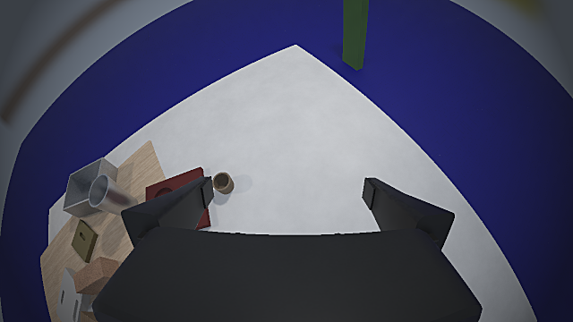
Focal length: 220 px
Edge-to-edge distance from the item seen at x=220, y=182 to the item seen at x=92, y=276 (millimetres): 267
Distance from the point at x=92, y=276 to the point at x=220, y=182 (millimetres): 323
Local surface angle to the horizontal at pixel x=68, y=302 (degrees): 1
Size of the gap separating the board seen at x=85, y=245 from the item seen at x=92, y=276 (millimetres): 35
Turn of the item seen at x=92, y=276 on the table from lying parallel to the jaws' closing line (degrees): 33
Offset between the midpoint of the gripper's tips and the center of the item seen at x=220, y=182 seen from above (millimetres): 156
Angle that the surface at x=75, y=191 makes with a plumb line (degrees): 0
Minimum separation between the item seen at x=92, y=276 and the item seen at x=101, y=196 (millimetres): 87
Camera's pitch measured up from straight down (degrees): 31
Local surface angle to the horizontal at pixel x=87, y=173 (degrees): 90
